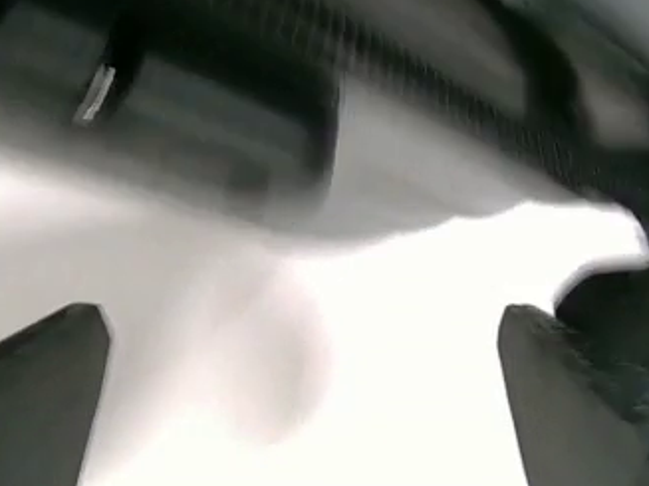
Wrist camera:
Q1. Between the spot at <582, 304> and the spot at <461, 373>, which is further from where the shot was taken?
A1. The spot at <461, 373>.

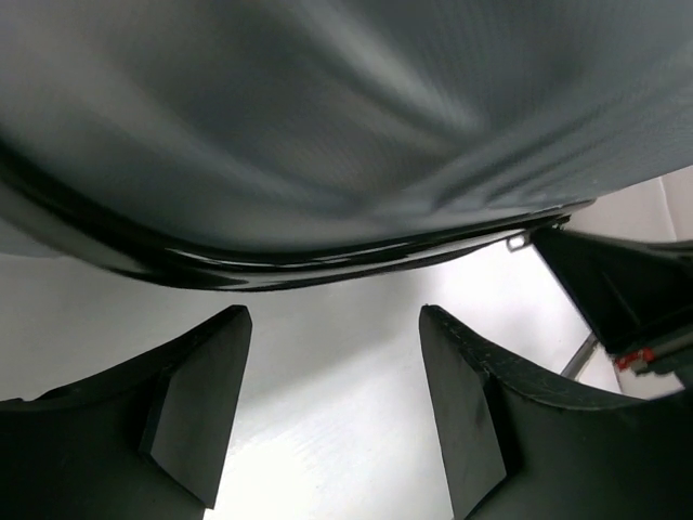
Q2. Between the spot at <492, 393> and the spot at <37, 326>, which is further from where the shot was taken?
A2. The spot at <37, 326>.

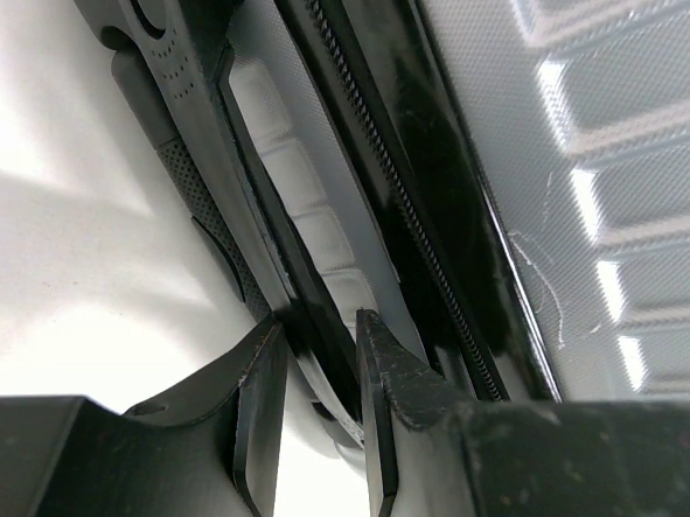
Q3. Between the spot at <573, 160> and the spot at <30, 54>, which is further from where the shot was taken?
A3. The spot at <30, 54>.

